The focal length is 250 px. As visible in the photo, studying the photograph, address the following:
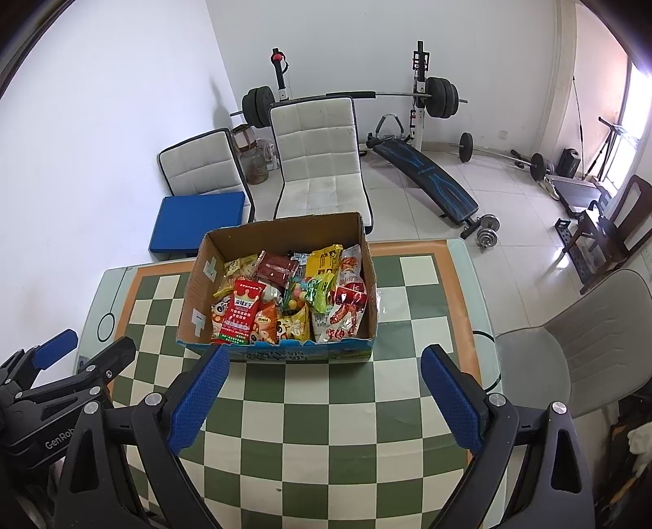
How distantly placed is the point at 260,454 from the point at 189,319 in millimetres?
301

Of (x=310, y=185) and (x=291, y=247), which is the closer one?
(x=291, y=247)

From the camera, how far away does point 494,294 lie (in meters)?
1.267

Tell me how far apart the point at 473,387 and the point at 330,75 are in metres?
2.383

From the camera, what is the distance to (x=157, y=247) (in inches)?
38.69

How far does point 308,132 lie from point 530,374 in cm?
148.4

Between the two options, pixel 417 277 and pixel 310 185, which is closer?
pixel 417 277

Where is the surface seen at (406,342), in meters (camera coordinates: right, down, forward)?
(0.152, 0.136, 0.467)

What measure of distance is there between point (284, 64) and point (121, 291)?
203.2 cm

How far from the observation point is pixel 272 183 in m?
2.170

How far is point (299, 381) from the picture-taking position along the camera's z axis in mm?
449

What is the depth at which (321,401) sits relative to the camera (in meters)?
0.422

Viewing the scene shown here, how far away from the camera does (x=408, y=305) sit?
1.673 feet

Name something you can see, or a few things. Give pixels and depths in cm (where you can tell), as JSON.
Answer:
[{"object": "green-and-cream checkered table", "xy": [326, 427], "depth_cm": 39.2}, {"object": "tall red packet", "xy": [241, 313], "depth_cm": 47.4}, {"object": "open cardboard box", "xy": [196, 281], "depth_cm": 48.8}, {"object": "grey chair", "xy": [571, 354]}]

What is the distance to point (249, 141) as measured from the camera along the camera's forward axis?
199.2cm

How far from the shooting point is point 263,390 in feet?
1.456

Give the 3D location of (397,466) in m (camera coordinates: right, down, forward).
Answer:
(0.120, 0.340, 0.333)

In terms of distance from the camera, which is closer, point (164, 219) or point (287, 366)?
point (287, 366)
